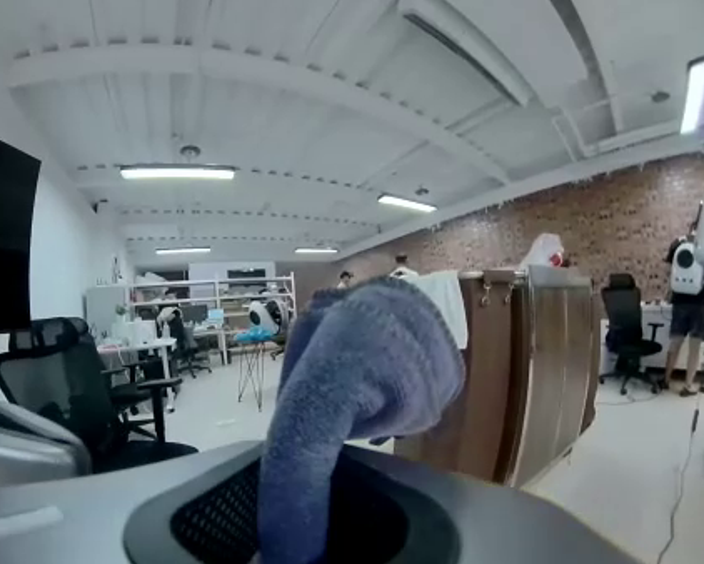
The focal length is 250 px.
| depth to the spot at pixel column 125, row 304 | 2.19 m |
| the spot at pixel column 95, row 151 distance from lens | 1.71 m |
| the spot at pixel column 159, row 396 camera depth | 0.78 m |
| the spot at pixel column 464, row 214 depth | 4.40 m |
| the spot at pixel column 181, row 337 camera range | 3.23 m |
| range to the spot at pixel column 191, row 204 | 3.54 m |
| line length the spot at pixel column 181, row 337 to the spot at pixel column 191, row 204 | 2.20 m |
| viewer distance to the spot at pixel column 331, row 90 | 1.90 m |
